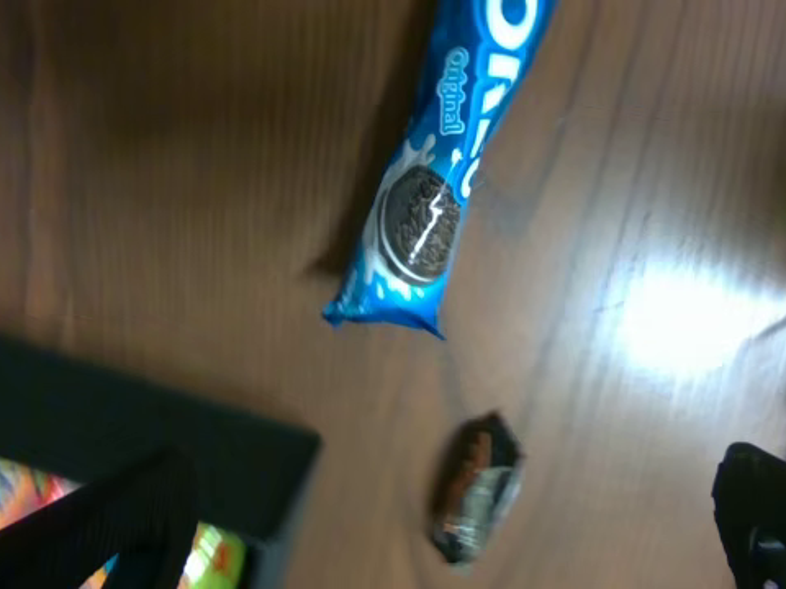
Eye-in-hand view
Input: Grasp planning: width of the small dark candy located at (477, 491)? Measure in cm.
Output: 4.1 centimeters
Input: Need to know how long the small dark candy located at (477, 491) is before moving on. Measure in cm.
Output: 7.7 centimeters
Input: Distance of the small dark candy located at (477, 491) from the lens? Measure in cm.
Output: 26.2 centimeters
